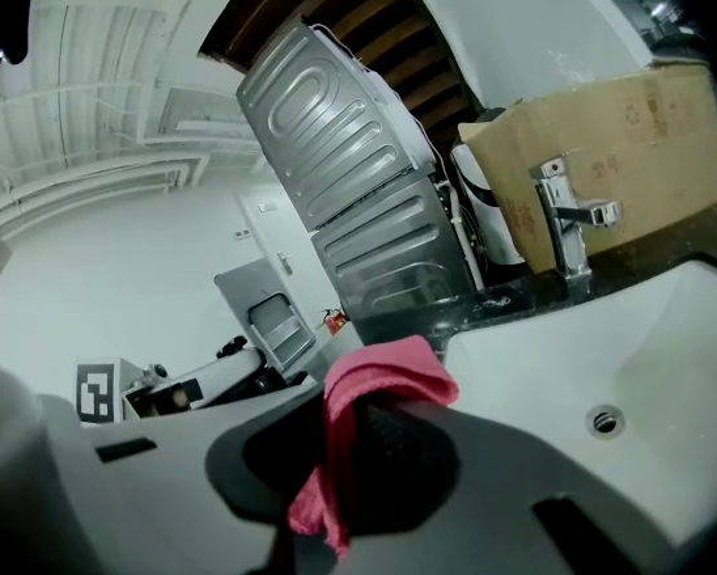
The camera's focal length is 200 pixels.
Input: Give me the depth of pixel x=288, y=241. Reply in plain English.
Output: Around 2.54 meters.
Input: camera to pixel x=483, y=343 longer than camera to pixel x=304, y=295?
Output: no
Input: Find the cloth. Give the pixel, then the depth in metres.
Output: x=378, y=377, 0.09 meters
